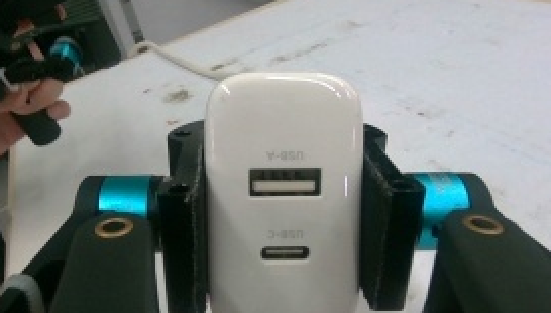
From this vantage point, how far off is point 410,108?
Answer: approx. 33.0 cm
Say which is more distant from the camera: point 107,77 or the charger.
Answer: point 107,77
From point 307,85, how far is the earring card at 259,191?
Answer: This image doesn't seem to have an earring card in it.
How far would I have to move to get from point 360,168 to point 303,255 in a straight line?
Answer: approx. 2.2 cm
